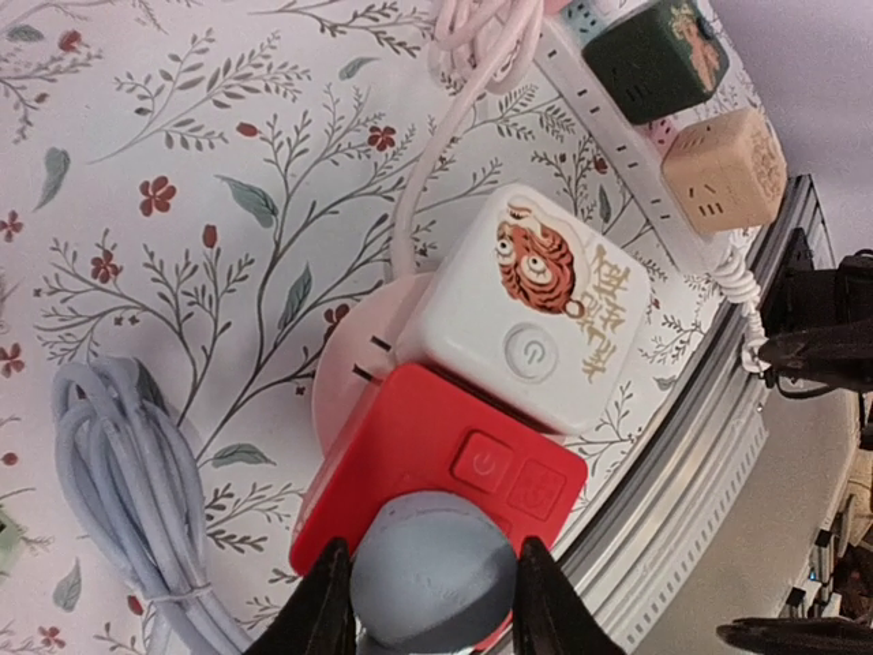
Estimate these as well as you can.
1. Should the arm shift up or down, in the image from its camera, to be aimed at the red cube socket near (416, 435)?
Up
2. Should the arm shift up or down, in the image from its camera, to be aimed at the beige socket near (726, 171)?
Up
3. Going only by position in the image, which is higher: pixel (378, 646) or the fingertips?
The fingertips
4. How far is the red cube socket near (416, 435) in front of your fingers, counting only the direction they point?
1.9 cm
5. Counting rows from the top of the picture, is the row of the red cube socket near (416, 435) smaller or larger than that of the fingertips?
Smaller
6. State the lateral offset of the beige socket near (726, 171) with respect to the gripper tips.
Right by 16.0 cm
